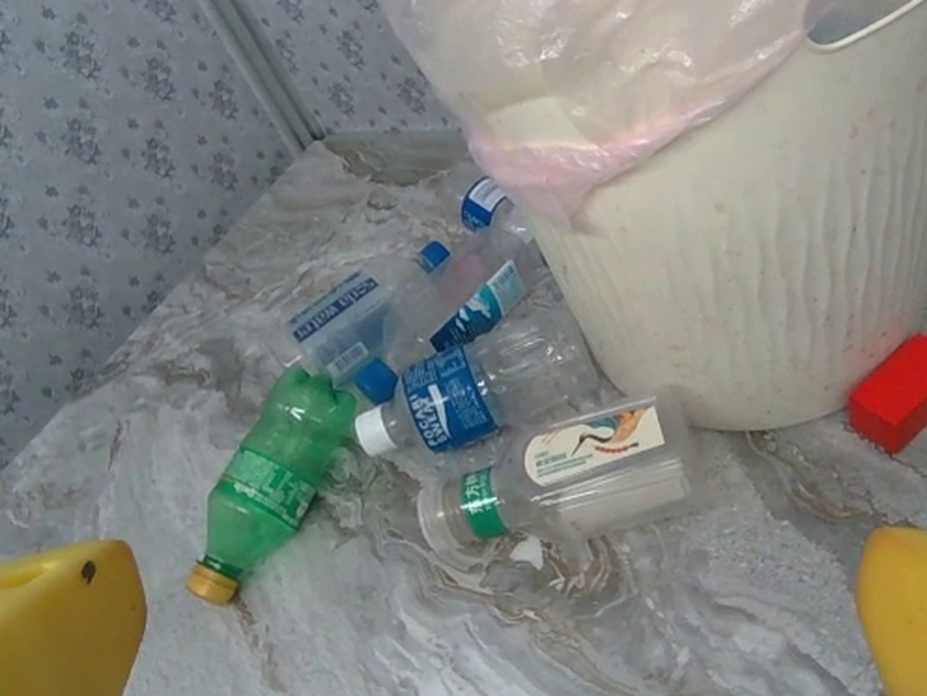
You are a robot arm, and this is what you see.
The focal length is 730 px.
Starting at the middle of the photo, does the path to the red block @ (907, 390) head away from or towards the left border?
Away from
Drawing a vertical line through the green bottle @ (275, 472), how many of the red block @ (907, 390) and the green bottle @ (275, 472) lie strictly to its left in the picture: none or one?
None
